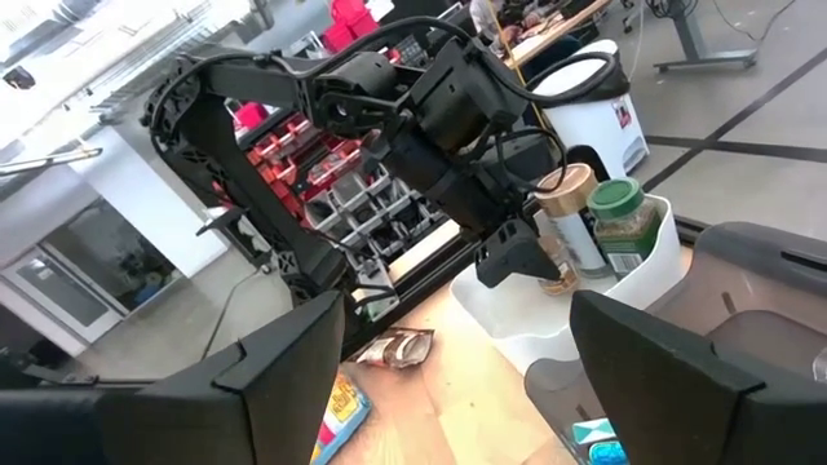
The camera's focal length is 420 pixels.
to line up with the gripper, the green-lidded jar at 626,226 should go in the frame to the left.
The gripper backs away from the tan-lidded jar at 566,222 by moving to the left.
